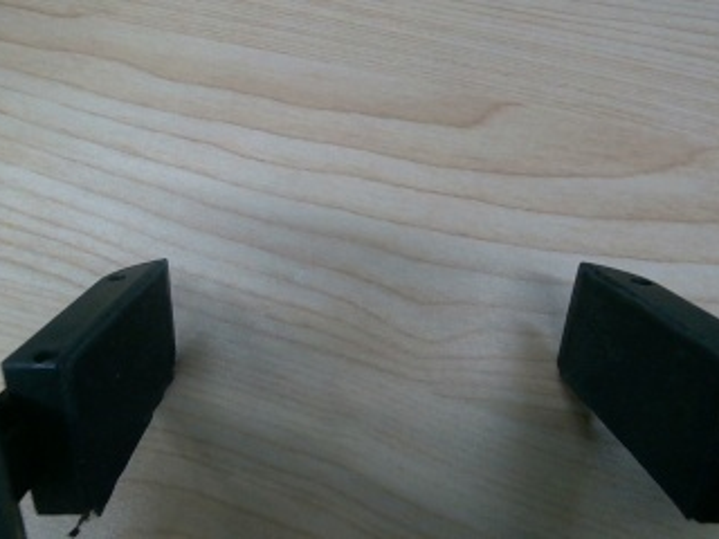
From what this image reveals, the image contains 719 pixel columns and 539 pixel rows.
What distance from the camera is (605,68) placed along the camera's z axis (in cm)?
14.9

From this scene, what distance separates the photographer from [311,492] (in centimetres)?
9.2

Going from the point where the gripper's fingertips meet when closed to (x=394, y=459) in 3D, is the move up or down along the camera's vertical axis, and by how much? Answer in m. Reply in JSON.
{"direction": "down", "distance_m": 0.030}

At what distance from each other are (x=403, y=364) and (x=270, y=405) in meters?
0.029

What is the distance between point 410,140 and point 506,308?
51mm

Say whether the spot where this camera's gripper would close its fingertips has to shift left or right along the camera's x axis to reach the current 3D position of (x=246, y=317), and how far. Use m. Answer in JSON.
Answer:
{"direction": "left", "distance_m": 0.024}

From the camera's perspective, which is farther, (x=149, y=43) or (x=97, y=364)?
(x=149, y=43)

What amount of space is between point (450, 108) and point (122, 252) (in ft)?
0.310

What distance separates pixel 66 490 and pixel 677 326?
0.084 m

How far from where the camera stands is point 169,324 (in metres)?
0.091

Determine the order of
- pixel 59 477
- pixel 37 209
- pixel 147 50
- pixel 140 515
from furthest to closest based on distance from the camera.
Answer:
pixel 147 50 > pixel 37 209 > pixel 140 515 > pixel 59 477

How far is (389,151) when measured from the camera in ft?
0.425

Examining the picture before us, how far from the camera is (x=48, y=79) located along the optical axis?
0.133 metres

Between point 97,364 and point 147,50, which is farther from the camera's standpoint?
point 147,50

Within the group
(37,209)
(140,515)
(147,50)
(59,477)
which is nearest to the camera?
(59,477)

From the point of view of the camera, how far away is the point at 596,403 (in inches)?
3.40

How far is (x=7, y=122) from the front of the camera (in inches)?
4.95

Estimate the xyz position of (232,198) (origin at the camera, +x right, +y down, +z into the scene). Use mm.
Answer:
(-32, -18, 120)

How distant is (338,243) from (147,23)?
9.8 centimetres

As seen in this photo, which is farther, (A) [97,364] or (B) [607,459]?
(B) [607,459]

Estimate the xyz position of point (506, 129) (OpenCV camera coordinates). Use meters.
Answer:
(0.040, -0.038, 0.136)

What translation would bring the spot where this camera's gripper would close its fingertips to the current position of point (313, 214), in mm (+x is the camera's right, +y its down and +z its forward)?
(-11, -20, 7)

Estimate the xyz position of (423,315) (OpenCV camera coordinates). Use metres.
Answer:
(0.014, 0.010, 0.109)

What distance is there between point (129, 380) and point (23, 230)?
67 mm

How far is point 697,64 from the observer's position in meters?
0.152

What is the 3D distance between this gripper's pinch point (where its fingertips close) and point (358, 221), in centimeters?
1.9

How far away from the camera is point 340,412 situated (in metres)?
0.099
